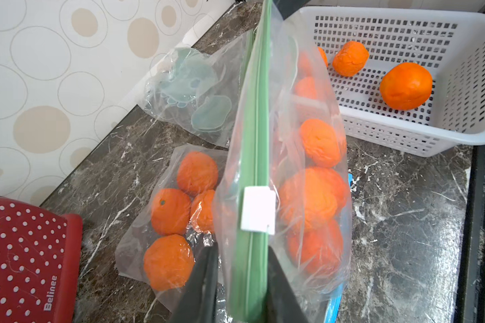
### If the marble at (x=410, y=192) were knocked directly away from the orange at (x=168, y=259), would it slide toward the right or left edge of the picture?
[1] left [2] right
2

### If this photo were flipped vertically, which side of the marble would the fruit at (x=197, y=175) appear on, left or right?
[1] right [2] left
2

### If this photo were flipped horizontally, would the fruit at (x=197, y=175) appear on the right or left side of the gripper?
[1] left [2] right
2

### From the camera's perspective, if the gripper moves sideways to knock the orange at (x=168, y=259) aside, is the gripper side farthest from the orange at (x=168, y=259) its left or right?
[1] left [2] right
2

